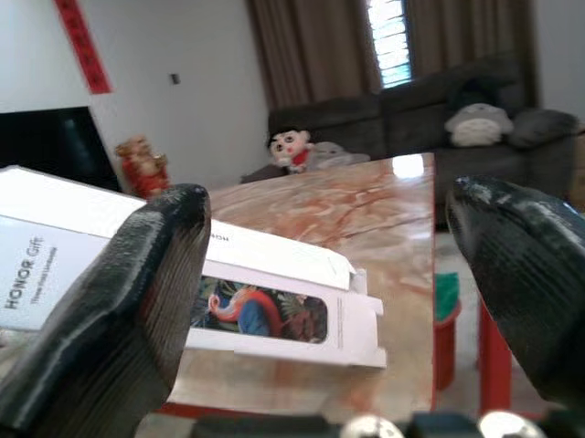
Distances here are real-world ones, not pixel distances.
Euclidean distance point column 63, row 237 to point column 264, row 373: 7.7 in.
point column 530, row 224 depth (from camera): 2.7 in.
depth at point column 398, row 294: 15.2 in.
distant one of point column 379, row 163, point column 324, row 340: Point column 379, row 163.
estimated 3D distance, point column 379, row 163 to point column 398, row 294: 25.9 in.
